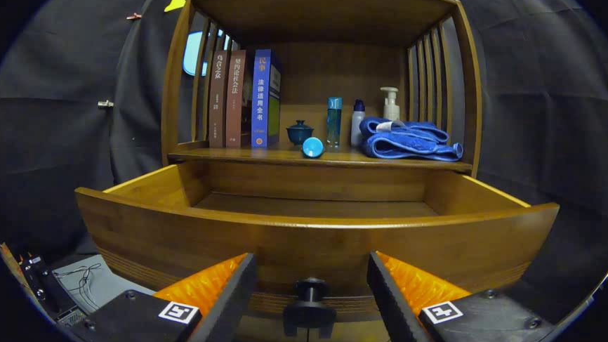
From the lens, the small dark lidded cup at [300, 132] is about 54.3 centimetres away.
The 3D distance between the tall blue bottle at [334, 122] and the small dark lidded cup at [300, 132] comes to 9.1 centimetres.
The tall blue bottle at [334, 122] lies at roughly 55.5 centimetres from the camera.
Between the pump dispenser at [390, 103] and the spot at [171, 114], the distance is 49.8 centimetres.
